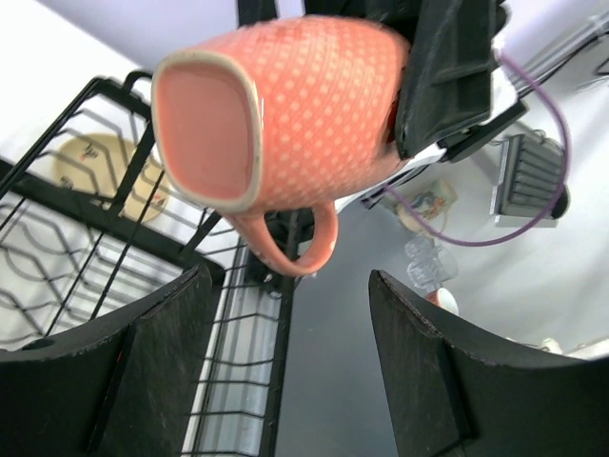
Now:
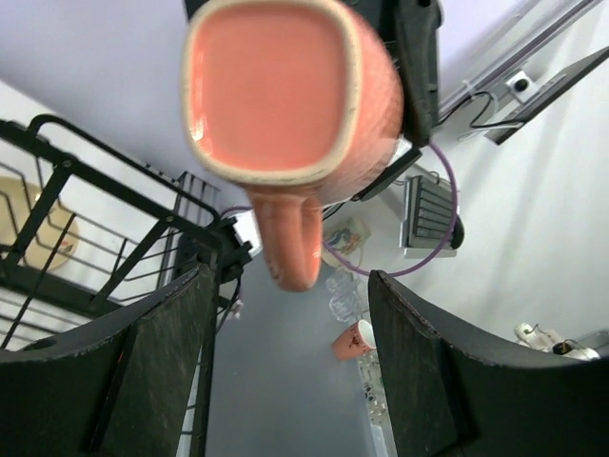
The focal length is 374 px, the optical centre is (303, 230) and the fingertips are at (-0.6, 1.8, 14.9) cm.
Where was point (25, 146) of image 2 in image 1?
[122, 102]
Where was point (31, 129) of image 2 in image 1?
[126, 86]
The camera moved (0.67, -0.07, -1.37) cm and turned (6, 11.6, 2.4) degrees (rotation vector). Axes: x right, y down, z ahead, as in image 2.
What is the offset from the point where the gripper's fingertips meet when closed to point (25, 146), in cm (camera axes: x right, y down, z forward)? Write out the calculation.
Same point in image 1: (122, 102)
Lens distortion: small
With the camera's turn undone = (122, 102) rotated by (-6, -11.6, -2.4) degrees = (19, 141)
Shift in x = 19 - 25 = -6 px, too small to triangulate
Depth: about 28.4 cm
Right of the camera: about -21.4 cm
Down from the camera: about -6.5 cm
Offset = (right, down, depth) - fingertips = (-21.4, -6.5, 28.4) - (-0.6, 1.8, 14.9) = (-20.8, -8.3, 13.5) cm
Between the fingers? no
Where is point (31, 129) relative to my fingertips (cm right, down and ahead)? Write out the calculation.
Same point in image 1: (126, 86)
Lens distortion: small
With the camera's turn undone = (126, 86) rotated by (-6, -11.6, -2.4) degrees = (25, 124)
Shift in x = 25 - 31 = -6 px, too small to triangulate
Depth: about 28.0 cm
Right of the camera: about -20.6 cm
Down from the camera: about -7.7 cm
Offset = (right, down, depth) - fingertips = (-20.6, -7.7, 28.0) - (-0.6, 1.8, 14.9) = (-20.0, -9.5, 13.1) cm
Between the fingers? no
